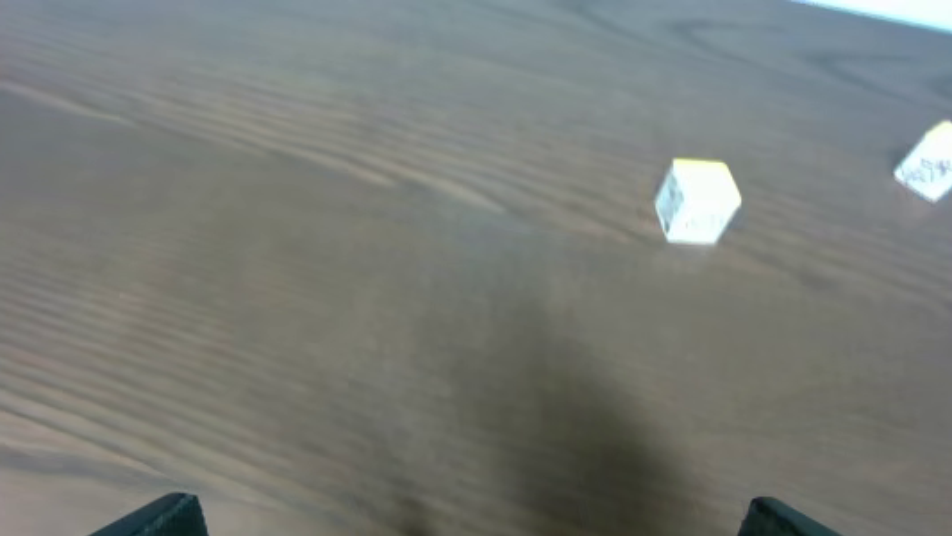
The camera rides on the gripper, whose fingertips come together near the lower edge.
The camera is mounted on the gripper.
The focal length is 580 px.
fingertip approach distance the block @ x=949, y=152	283 millimeters
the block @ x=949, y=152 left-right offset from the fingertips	right by 288 millimeters
